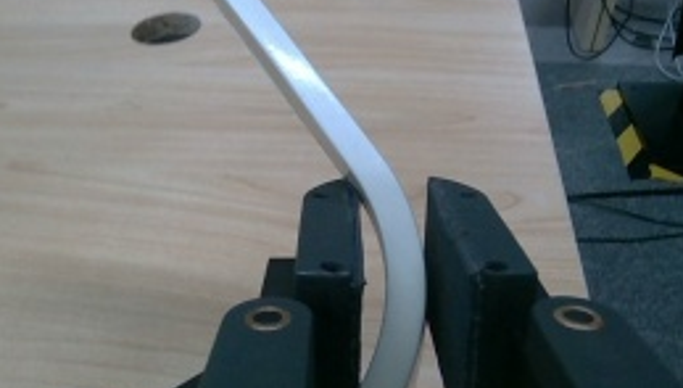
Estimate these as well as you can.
(1) Estimate how far the white tube near (294, 72) lies from the surface at (660, 223) in the physical scene. Measure in cm.
Solution: The actual distance between the surface at (660, 223) and the white tube near (294, 72) is close to 116.5 cm.
(2) Distance of the surface at (54, 14) from the lens? Measure in cm.
Solution: Seen from the camera, the surface at (54, 14) lies at a depth of 42.8 cm.
(3) How far back from the lens is the surface at (423, 273)? Measure in cm.
Solution: The estimated depth of the surface at (423, 273) from the camera is 9.1 cm.
(4) I'm trying to tell which is farther from the camera, the white tube near (294, 72) or the surface at (196, 114).
Solution: Of the white tube near (294, 72) and the surface at (196, 114), the more distant from the viewpoint is the surface at (196, 114).
(5) From the camera, how far is the surface at (439, 157)? Measure in cm.
Solution: The surface at (439, 157) appears at a camera distance of 28.7 cm.
